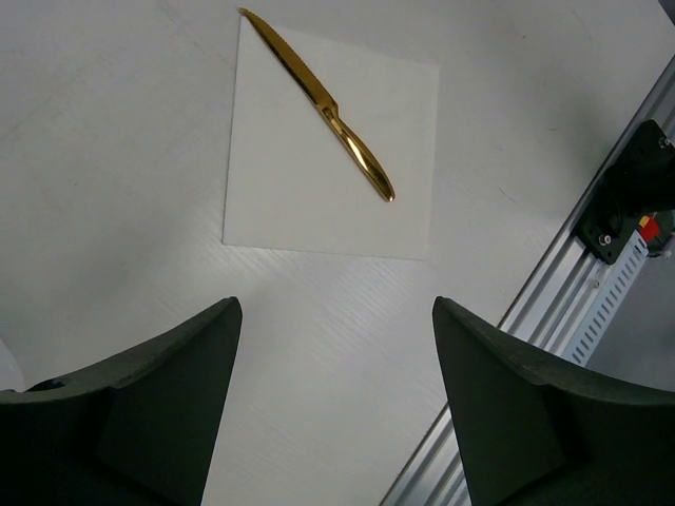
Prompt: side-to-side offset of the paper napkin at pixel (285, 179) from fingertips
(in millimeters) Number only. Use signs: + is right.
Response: -47

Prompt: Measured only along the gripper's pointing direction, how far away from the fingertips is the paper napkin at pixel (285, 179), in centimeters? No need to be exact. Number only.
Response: 21

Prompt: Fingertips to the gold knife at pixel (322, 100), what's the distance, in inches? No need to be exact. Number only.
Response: 11

